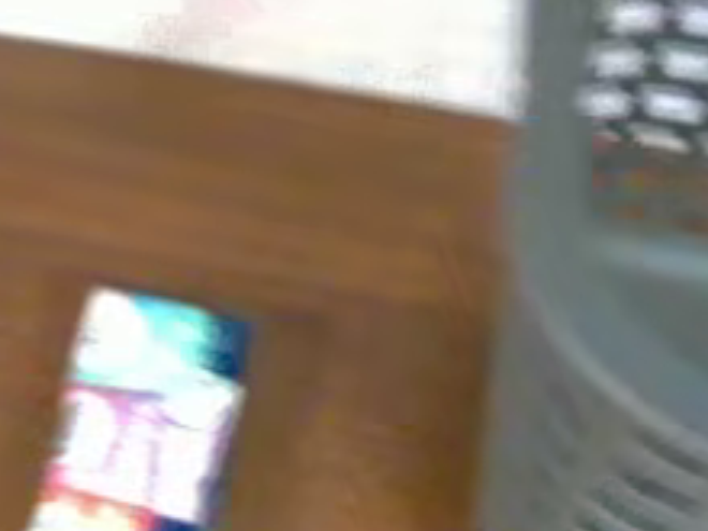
Tell me the distance from the viewpoint to the spot at pixel column 53, row 37. 26.5 inches
how far away is the spot at pixel column 130, row 304 from the camera in this shot 19.1 inches
Can you tell if the spot at pixel column 226, row 477 is more than 30 inches away from the camera? Reply YES or NO. NO
Need to know if the spot at pixel column 487, row 43 is further from the camera than the spot at pixel column 368, row 455. Reply YES or NO. YES
Find the distance between the spot at pixel column 201, row 513 and the camera. 16.9 inches
